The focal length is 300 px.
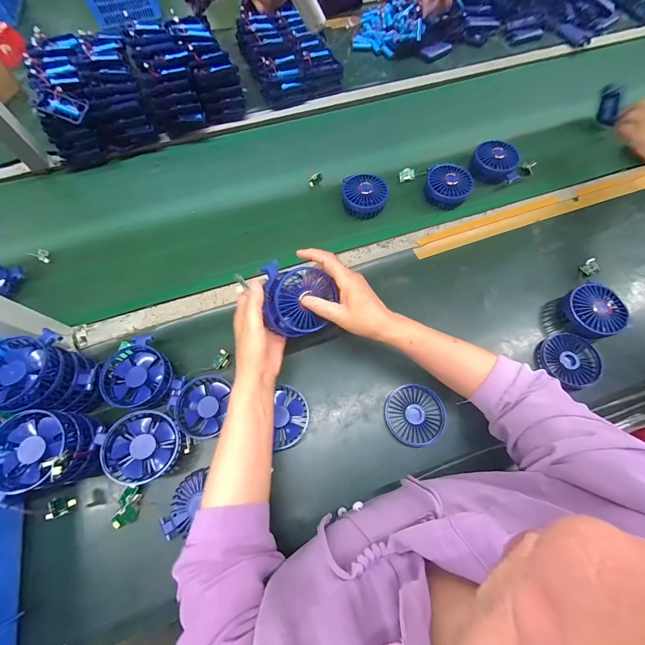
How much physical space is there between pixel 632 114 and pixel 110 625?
1.17m

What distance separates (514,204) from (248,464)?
660 millimetres

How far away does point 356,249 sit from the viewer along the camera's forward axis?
56.5 cm

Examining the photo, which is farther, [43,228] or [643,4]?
[643,4]

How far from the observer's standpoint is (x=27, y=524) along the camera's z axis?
0.41 metres

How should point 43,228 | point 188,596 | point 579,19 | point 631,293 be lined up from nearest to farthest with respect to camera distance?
point 188,596 < point 631,293 < point 43,228 < point 579,19

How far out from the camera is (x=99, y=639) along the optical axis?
0.42m

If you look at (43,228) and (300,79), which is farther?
(300,79)

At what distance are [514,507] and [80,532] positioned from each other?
55.4 cm

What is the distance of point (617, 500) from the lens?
21.9 centimetres

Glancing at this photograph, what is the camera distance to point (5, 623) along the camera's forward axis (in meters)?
0.35

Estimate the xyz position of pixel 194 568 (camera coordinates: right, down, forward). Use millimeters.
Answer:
(-129, 249, 304)

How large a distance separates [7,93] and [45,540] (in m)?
0.95

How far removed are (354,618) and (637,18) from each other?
1.58m

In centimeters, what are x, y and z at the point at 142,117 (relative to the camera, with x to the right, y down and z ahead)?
(-38.6, -44.0, 64.6)

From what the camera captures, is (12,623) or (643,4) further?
(643,4)

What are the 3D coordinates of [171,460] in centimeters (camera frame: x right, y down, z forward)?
(-21.0, 19.1, 41.7)

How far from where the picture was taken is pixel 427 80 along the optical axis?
30.38 inches

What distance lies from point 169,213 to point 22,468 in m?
0.52

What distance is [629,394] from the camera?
0.51 meters

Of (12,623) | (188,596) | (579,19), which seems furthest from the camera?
(579,19)

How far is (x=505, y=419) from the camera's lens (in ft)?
1.19

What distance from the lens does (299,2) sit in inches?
24.29
